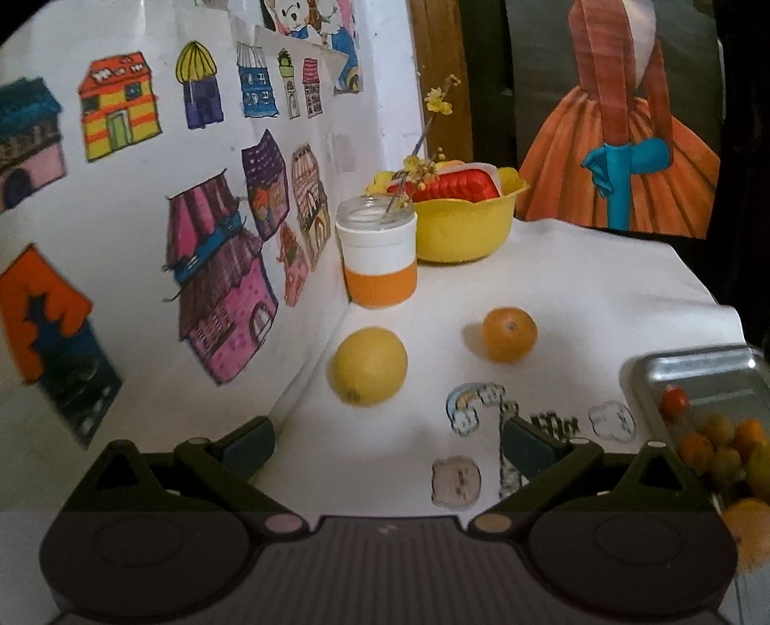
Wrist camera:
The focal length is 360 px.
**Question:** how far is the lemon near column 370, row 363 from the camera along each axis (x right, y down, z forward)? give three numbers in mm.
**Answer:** (-12, 22, 251)

